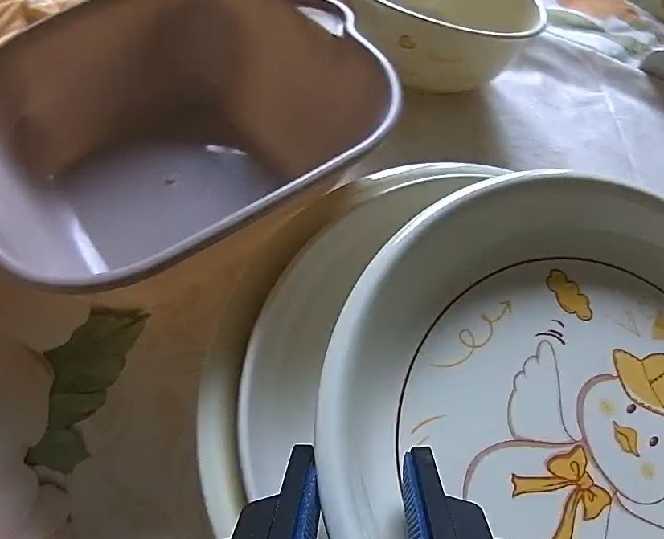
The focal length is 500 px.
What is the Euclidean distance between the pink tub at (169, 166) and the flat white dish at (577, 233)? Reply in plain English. They're about 169 mm apart.
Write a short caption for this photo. Gripper over dishes on a patterned tablecloth
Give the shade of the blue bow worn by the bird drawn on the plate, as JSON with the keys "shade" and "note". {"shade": null, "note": "The bow on the bird is golden yellow, not blue."}
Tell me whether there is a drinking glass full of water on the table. No, there isn't one.
